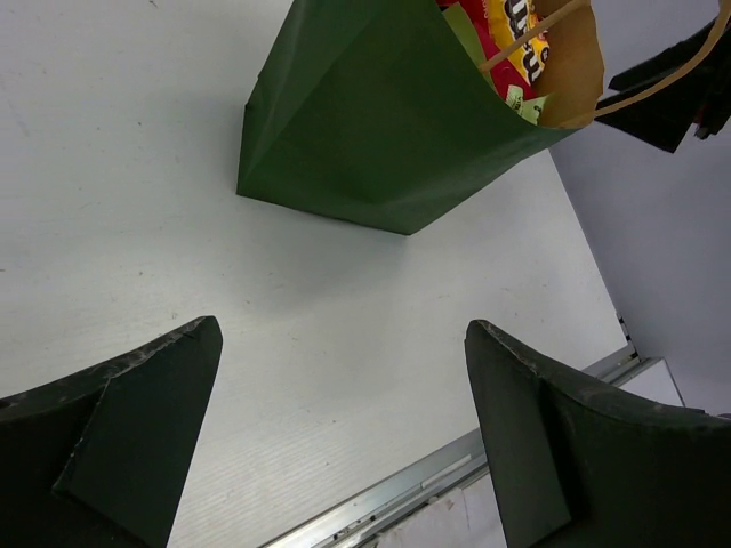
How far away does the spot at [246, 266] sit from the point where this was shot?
roughly 16.8 in
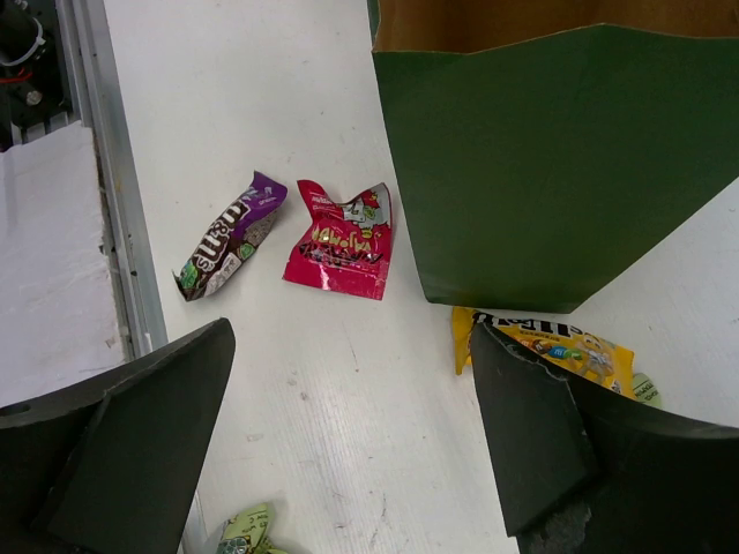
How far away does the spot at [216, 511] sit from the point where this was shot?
roughly 13.9 in
